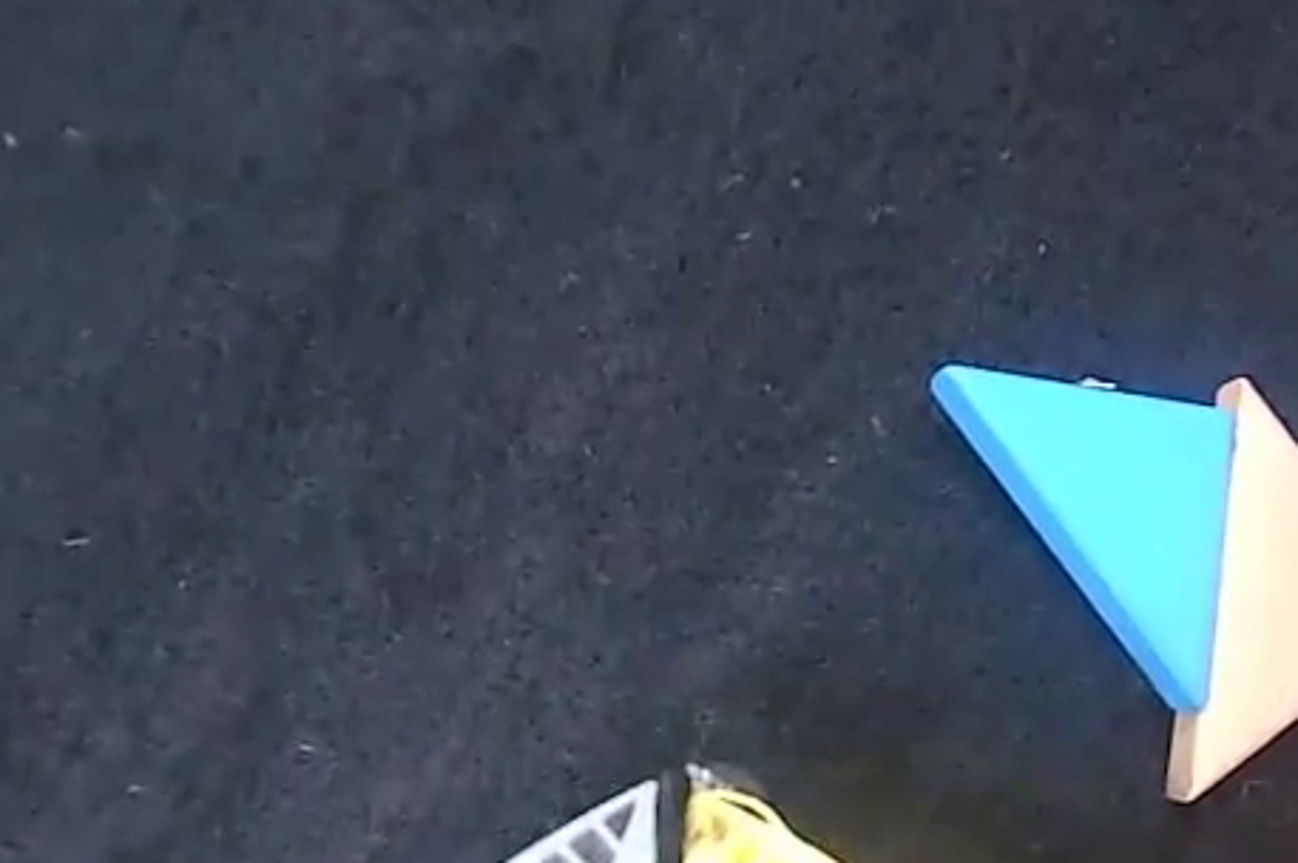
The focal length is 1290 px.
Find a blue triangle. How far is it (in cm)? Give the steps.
Position in the image: (1120, 475)
Endpoints: (1054, 550), (1229, 418)
Size in the image = √((1229 - 1054)² + (550 - 418)²) = 219 px
Real size ≈ 2.5 cm
Depth = focal length × real size / size in the image = 1290 × 2.5 / 219 = 14.7 cm
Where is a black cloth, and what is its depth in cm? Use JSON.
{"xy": [407, 438], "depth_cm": 15.3}
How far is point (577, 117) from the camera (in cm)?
15.7
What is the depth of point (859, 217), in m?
0.16
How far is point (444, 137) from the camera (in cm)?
15.6
